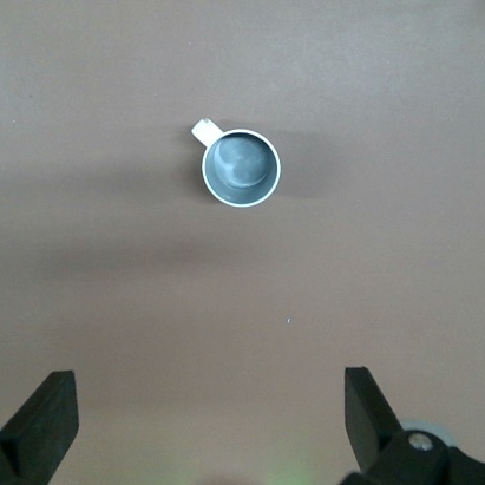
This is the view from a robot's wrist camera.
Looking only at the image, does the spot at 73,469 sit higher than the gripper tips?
nope
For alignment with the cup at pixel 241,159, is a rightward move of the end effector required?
yep
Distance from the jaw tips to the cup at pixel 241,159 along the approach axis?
41.1 centimeters
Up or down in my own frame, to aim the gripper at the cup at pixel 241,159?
up
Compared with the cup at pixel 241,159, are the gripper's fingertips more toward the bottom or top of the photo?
bottom
